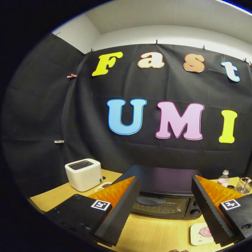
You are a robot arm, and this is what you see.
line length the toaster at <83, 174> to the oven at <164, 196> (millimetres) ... 416
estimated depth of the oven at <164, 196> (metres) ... 0.258
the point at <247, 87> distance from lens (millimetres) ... 554
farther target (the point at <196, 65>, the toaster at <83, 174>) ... point at <196, 65>
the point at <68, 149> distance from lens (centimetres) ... 102.7
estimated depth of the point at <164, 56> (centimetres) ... 80.7
